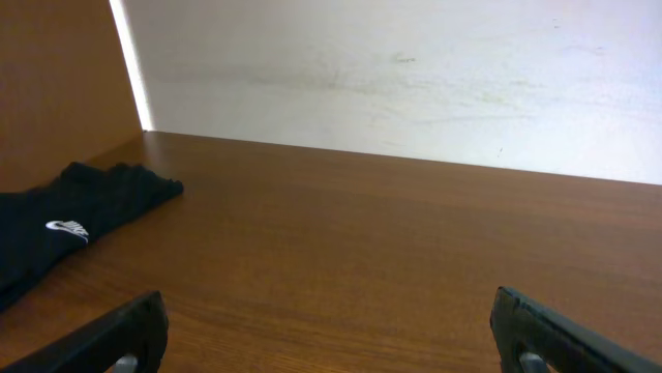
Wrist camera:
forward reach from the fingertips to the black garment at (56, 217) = 26 centimeters.
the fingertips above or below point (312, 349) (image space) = Above.
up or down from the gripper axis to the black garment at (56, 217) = Down.
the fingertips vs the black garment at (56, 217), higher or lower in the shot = Lower.
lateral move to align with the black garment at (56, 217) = 32 centimeters left.
